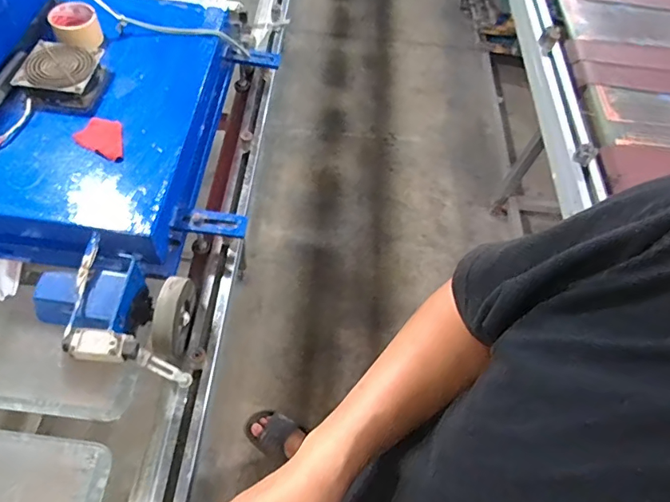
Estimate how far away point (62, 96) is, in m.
0.768
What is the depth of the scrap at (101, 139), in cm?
74.5
